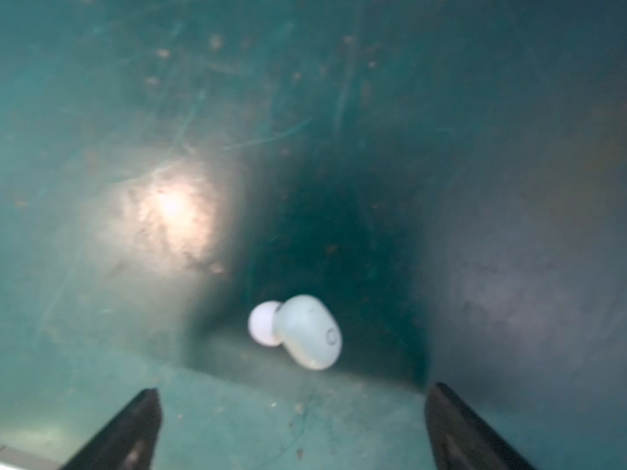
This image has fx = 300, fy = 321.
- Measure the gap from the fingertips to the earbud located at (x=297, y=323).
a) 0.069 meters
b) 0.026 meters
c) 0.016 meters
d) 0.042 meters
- b
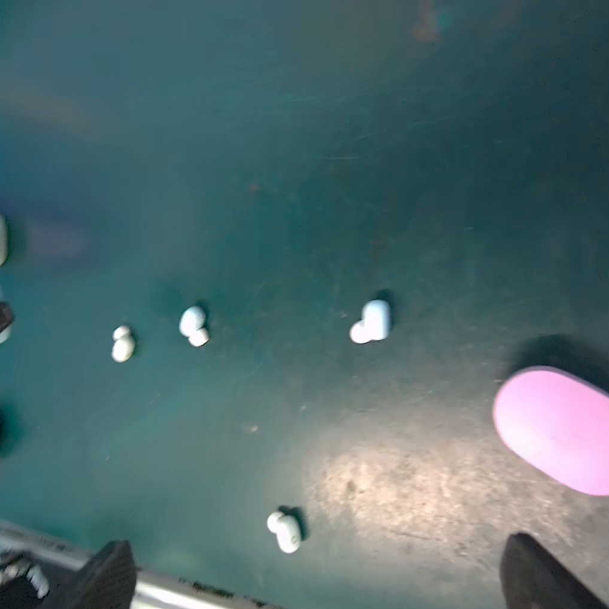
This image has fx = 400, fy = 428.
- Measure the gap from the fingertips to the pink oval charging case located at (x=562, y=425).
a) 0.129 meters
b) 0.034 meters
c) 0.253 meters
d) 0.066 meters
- a
